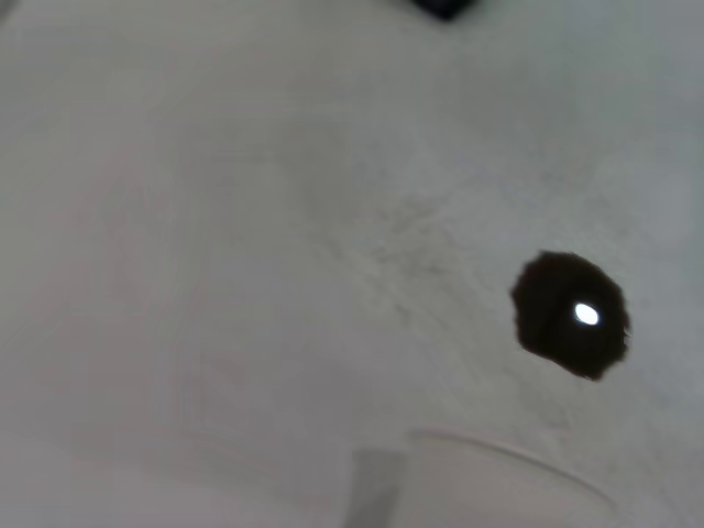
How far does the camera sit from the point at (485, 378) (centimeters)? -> Approximately 28.9 cm
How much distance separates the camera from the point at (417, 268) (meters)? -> Approximately 0.313 m
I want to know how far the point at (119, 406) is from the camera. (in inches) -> Approximately 10.9 in
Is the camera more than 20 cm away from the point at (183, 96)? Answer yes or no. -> Yes
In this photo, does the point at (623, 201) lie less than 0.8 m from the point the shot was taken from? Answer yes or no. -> Yes
